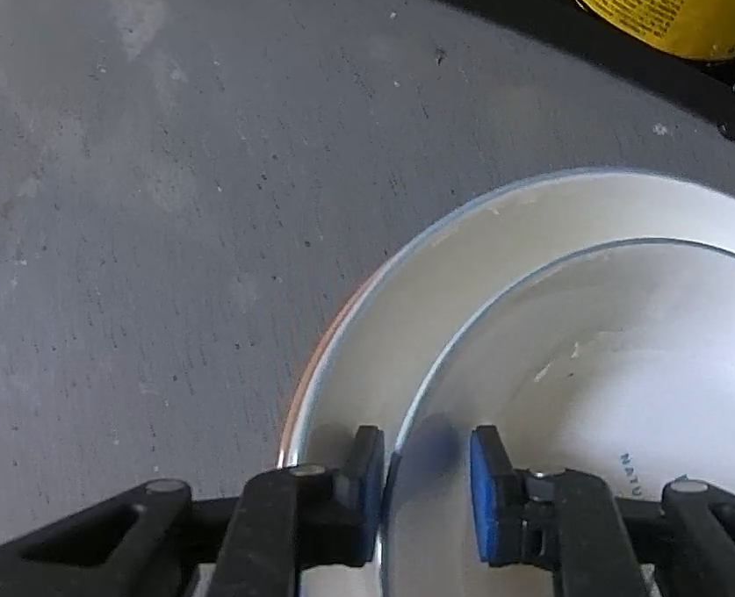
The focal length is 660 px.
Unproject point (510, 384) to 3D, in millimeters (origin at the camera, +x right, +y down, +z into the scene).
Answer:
(38, 23, 170)

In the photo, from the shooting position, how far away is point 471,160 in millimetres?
238

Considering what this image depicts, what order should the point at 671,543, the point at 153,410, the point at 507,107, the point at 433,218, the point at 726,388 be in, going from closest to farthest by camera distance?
the point at 671,543
the point at 726,388
the point at 153,410
the point at 433,218
the point at 507,107

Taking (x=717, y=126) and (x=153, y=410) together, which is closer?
(x=153, y=410)

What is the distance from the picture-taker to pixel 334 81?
24.7 centimetres

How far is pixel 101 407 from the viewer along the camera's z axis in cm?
19.7

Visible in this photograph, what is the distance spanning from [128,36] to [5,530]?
199 mm

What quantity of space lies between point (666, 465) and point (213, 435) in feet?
0.446

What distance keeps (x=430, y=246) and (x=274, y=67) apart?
125 mm

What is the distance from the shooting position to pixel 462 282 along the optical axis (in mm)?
167

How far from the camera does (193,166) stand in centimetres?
23.0

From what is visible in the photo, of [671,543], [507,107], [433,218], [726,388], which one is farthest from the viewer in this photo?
[507,107]

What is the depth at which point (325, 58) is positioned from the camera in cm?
25.1

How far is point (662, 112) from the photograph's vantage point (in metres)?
0.256

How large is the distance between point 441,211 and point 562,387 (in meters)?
0.083

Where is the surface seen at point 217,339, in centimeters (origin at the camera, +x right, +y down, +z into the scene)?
(-4.9, 1.3, 20.8)

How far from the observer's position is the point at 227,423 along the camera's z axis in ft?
0.651

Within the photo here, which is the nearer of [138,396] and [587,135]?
[138,396]

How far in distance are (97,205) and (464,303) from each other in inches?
5.51

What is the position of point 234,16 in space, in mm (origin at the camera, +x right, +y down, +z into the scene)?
(-59, -119, 256)

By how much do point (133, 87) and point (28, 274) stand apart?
0.086 metres

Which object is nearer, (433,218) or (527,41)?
(433,218)

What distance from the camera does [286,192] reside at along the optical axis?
228 mm
